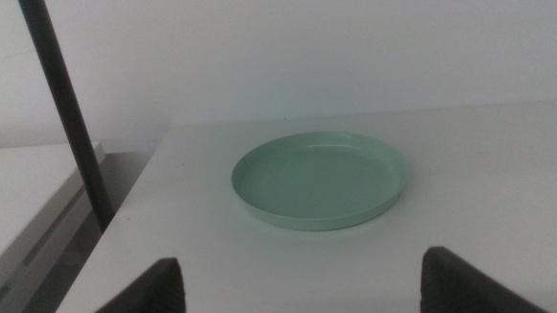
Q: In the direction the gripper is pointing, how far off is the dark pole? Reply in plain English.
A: Around 29.0 cm to go.
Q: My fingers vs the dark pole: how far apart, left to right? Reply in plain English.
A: My estimate is 20.8 cm to the left.
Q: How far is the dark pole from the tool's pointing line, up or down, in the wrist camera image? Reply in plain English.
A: Move 1.0 cm up.
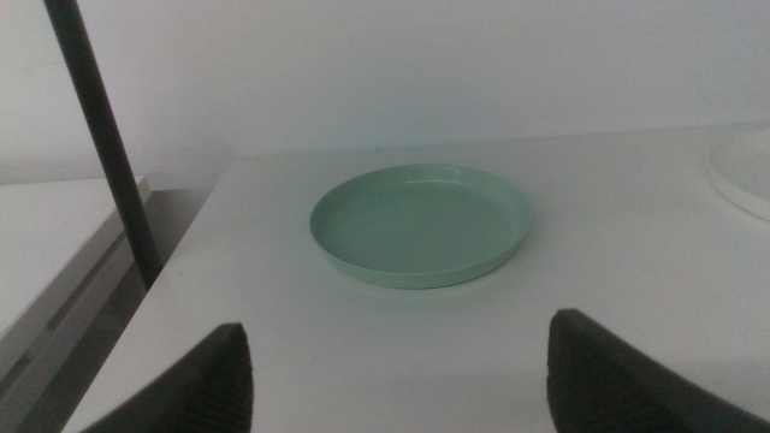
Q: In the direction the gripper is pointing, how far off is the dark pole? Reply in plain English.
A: Around 29.1 cm to go.
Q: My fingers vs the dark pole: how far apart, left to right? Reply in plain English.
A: My estimate is 21.0 cm to the left.
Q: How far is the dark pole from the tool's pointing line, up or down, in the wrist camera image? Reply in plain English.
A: Move 0.5 cm up.
